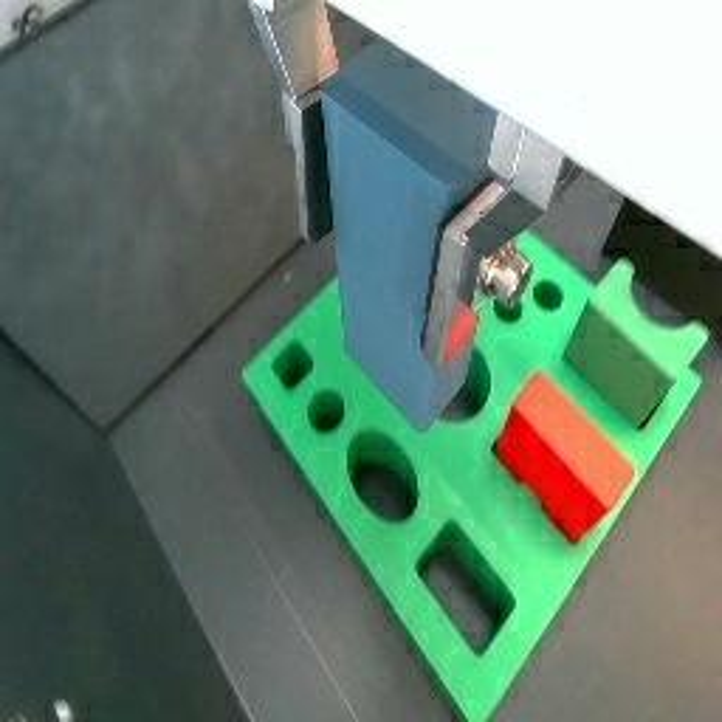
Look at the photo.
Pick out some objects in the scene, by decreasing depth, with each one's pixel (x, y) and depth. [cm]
green board with holes: [404, 500], 33.2 cm
green arch block: [627, 356], 26.3 cm
red block: [548, 441], 23.7 cm

